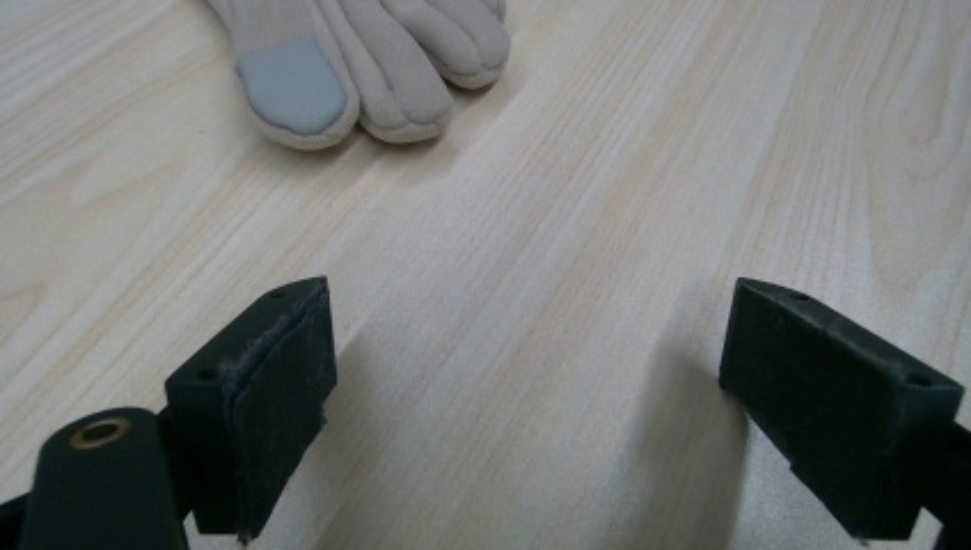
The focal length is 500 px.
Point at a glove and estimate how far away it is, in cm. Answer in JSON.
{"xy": [342, 60], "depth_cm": 12.5}
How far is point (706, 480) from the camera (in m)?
0.09
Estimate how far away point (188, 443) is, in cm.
6.0
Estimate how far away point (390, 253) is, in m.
0.12
